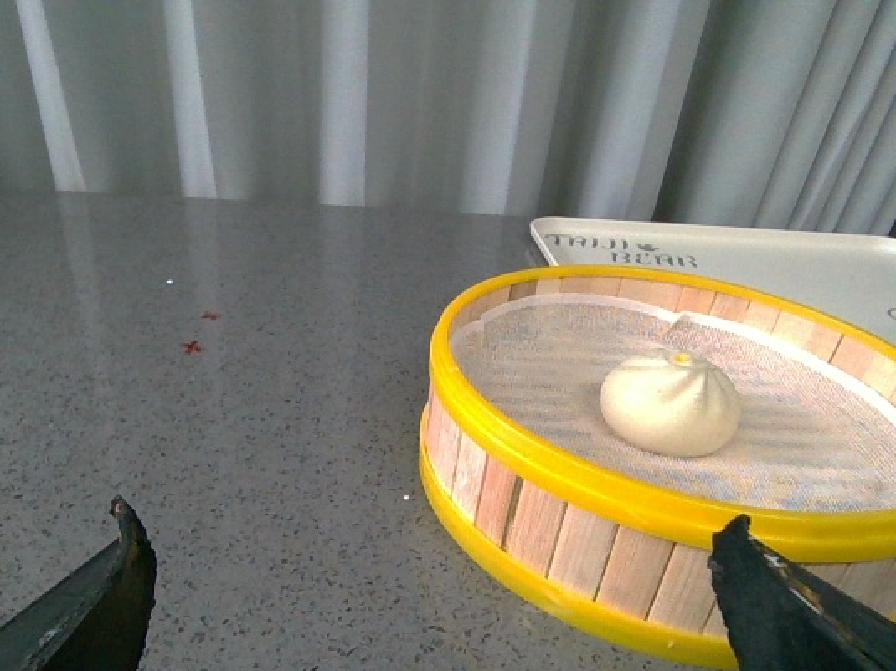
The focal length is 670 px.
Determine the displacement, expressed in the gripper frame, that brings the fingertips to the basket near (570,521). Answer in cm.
right by 6.1, down by 7.8 and forward by 10.2
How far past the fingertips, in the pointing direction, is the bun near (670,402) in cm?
17.0
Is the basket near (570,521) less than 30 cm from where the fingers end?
Yes
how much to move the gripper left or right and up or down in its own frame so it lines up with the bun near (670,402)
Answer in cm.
right by 12.0 and down by 6.9
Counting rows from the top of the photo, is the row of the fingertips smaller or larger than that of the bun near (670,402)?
Larger
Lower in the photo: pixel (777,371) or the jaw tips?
The jaw tips
